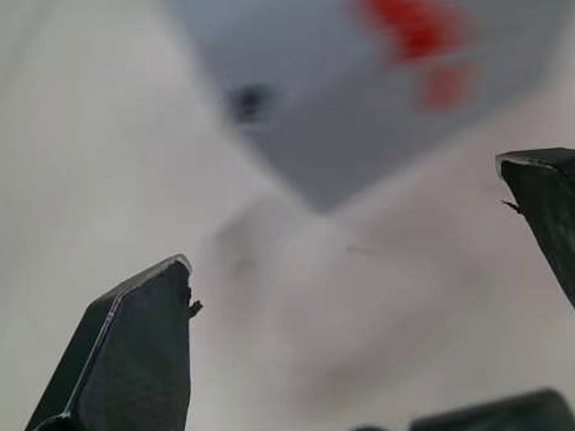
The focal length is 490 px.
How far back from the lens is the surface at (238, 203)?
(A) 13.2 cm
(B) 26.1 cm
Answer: A
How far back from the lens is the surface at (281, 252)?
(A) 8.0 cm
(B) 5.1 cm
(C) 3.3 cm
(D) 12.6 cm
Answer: D
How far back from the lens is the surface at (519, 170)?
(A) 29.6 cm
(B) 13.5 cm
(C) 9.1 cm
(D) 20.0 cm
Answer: C
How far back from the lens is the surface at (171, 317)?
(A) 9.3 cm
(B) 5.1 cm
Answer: A
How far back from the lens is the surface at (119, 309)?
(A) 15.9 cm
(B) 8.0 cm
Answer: B
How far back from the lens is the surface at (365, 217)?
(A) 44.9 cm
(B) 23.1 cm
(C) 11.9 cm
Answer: C
